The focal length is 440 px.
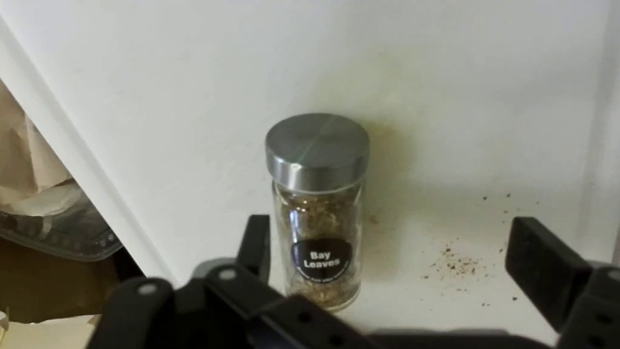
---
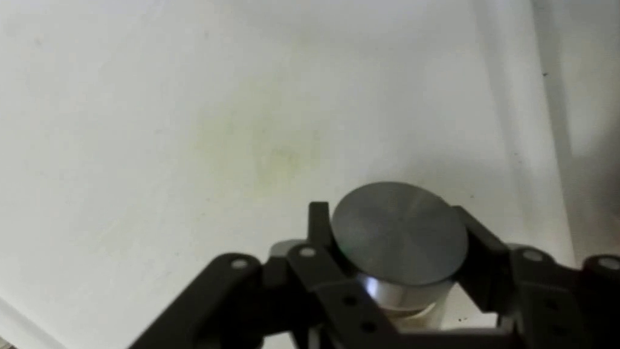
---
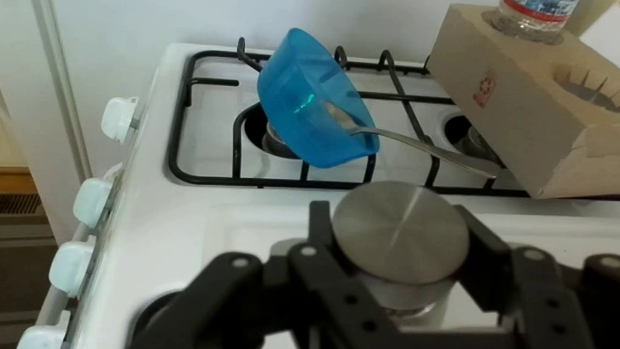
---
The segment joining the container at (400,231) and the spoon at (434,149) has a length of 10 inches.
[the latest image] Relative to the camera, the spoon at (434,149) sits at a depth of 15 inches.
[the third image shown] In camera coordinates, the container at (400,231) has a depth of 6 inches.
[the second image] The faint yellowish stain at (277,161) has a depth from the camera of 8 inches.
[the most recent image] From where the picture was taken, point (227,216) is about 11 inches away.
